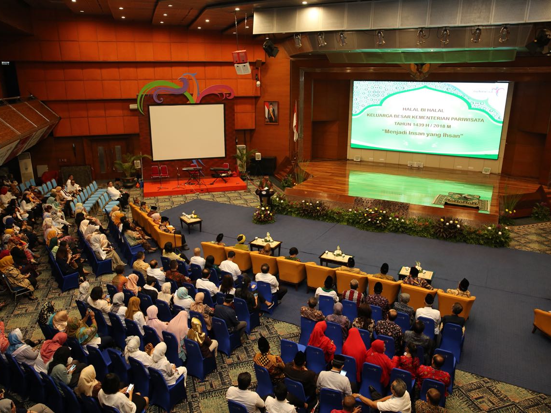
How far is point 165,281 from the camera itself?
314 inches

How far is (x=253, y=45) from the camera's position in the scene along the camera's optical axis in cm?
1840

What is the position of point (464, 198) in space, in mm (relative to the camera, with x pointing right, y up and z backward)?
(5608, 244, -12641)

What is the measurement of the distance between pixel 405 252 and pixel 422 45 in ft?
18.9

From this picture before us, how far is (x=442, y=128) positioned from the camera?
1660cm

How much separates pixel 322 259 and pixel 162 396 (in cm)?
478

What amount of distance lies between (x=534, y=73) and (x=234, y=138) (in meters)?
11.3

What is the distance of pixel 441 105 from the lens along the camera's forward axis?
1642cm

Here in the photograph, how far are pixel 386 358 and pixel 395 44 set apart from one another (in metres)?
9.64

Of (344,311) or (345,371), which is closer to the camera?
(345,371)

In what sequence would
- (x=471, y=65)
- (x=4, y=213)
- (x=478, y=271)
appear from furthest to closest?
(x=471, y=65)
(x=4, y=213)
(x=478, y=271)

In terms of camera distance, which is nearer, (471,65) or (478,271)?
(478,271)

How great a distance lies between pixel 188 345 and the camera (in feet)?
19.8

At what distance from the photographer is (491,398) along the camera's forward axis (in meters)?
5.79

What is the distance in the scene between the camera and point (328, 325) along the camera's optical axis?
633cm

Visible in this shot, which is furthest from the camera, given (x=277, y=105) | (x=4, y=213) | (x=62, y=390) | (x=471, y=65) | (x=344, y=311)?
(x=277, y=105)

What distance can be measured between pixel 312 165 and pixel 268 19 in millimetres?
6891

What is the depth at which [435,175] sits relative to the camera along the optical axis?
1630cm

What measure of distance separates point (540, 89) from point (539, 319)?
1098 cm

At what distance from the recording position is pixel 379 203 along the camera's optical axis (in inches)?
511

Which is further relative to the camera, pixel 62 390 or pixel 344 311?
pixel 344 311

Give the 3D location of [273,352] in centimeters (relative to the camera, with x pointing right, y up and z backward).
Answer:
(-3, -234, -683)

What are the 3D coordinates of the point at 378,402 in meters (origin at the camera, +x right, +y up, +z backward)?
(1.10, -2.09, -4.54)
